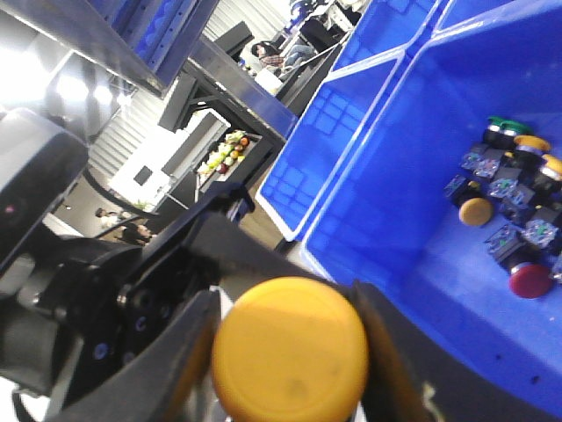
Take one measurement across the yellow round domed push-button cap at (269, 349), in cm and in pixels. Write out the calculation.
True span ≈ 3.3 cm
Edge pixels: (212, 349), (367, 349)
Span in pixels = 367 - 212 = 155 px
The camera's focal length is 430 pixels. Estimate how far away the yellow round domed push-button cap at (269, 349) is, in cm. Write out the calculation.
Depth = focal length × true span / span in pixels = 430 × 3.3 / 155 = 9.2 cm
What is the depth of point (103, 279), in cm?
16.0
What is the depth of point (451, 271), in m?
0.527
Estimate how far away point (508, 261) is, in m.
0.434
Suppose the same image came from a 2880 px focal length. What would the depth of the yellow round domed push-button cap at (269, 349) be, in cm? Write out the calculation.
Depth = focal length × true span / span in pixels = 2880 × 3.3 / 155 = 61.3 cm
